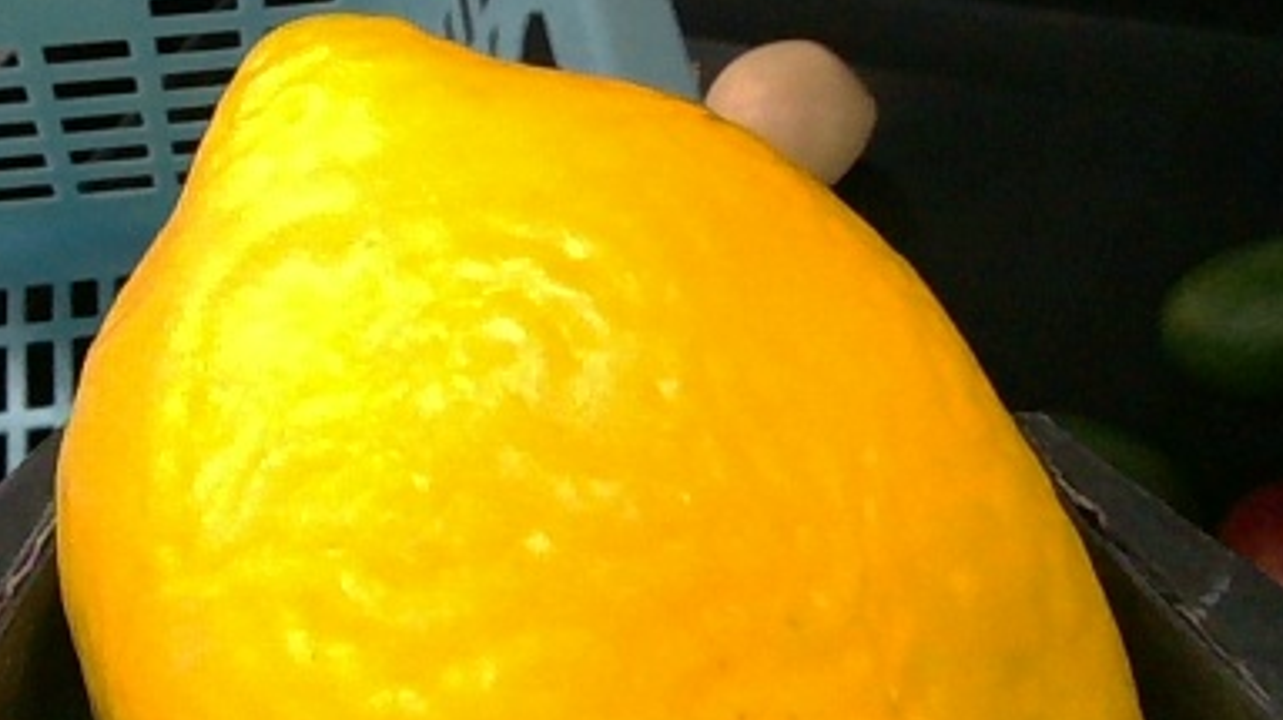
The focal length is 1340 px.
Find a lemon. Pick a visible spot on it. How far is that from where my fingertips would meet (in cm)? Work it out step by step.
Where the fingertips would meet: pixel (555, 462), depth ≈ 10.0 cm
Lemon: pixel (571, 564), depth ≈ 6.4 cm
Forward = object depth − fingertip depth = 6.4 − 10.0 = -3.6 cm
Right of the fingertips ≈ -0.2 cm
Down from the fingertips ≈ -0.3 cm
Total distance = √(forward² + right² + down²) = √((-3.6)² + (-0.2)² + (-0.3)²) = 3.6 cm
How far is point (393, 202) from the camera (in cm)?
7.3
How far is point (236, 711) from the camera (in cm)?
6.4
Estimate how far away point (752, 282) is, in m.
0.07
